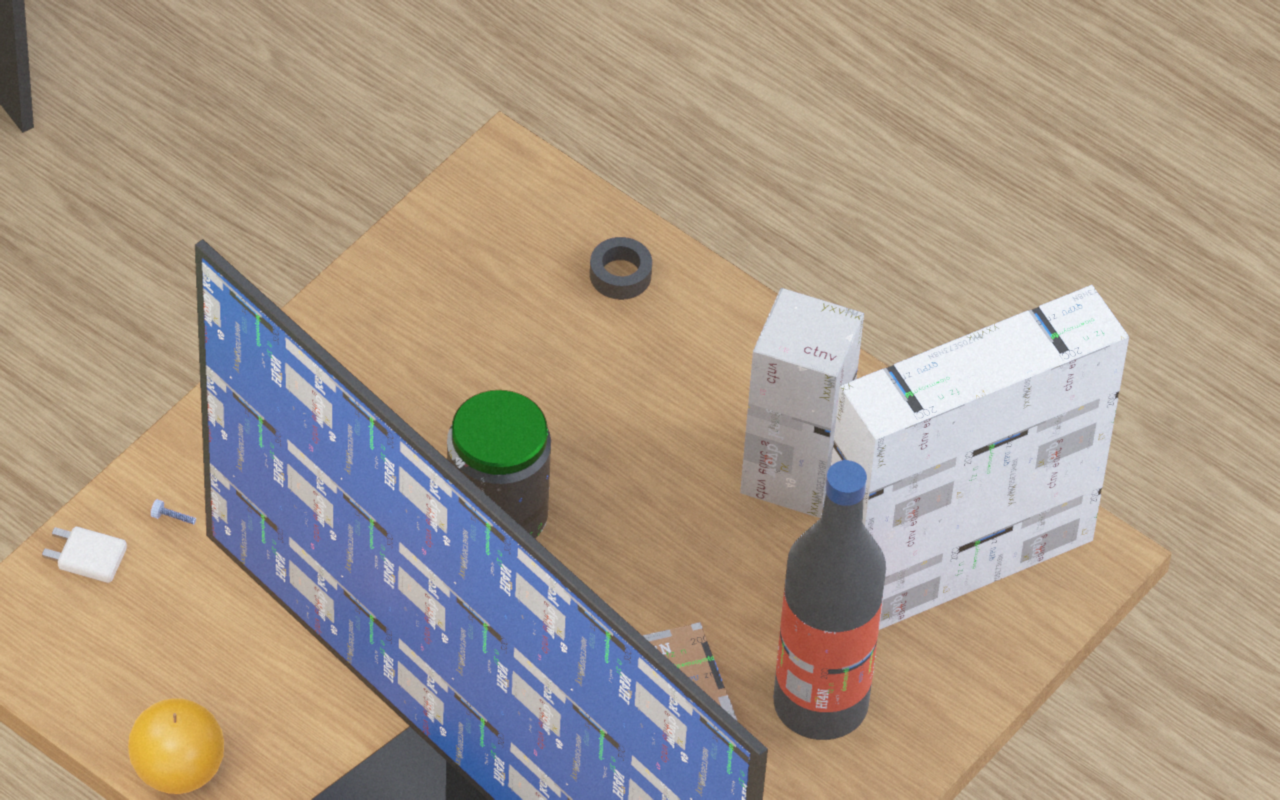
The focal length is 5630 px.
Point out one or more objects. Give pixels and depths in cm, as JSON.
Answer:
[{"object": "plug", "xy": [88, 553], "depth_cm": 448.9}, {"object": "box", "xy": [797, 399], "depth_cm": 444.0}]

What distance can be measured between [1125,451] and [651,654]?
190.2cm

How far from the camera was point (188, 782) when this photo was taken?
433.4cm

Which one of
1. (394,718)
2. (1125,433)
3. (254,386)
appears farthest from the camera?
(1125,433)

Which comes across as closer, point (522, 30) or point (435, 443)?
point (435, 443)

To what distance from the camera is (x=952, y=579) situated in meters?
4.485

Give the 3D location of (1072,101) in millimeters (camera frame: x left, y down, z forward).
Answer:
(-461, -318, 5999)

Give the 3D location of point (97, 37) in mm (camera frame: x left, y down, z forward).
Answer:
(579, -387, 6000)

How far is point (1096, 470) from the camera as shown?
4.466 m

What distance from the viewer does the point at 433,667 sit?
4.185m

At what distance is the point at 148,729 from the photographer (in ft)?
14.208

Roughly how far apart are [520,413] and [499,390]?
2.8cm

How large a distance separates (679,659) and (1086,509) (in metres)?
0.354

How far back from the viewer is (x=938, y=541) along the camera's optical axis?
4.428 meters

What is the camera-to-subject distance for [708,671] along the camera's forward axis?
442.8 centimetres

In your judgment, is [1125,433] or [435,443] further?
[1125,433]

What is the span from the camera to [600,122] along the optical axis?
234.52 inches

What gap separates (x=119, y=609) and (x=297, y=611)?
8.30 inches
